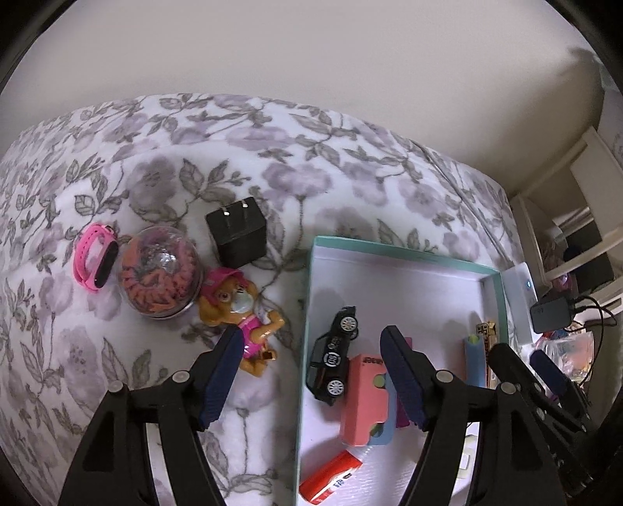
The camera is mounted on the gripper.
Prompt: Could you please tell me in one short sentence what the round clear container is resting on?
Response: The round clear container is on the floral fabric.

Prompt: What's the camera depth reading for the point at (x=430, y=324)? Reply in plain English.
Response: Estimated at 0.205 m.

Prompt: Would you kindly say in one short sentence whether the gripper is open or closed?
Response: The gripper is open.

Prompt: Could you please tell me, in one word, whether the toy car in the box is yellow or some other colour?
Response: Black.

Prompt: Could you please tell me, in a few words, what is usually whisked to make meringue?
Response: Egg whites and sugar.

Prompt: Could you estimate how far the teal-rimmed box at (x=393, y=251) is from the camera? Reply in plain English.
Response: About 0.197 m from the camera.

Prompt: The black charger at (x=238, y=232) is less than 0.2 m from camera, true? (Y/N)
Response: Y

